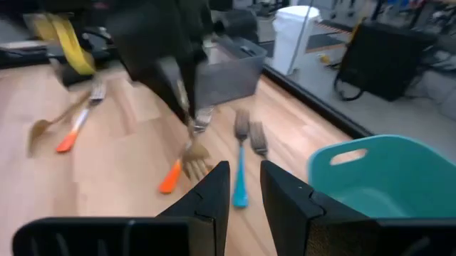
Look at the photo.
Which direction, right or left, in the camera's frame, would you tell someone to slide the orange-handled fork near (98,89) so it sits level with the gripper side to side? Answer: right
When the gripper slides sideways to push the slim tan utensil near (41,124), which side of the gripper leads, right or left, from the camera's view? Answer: left
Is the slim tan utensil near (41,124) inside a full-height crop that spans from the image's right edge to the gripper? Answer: no
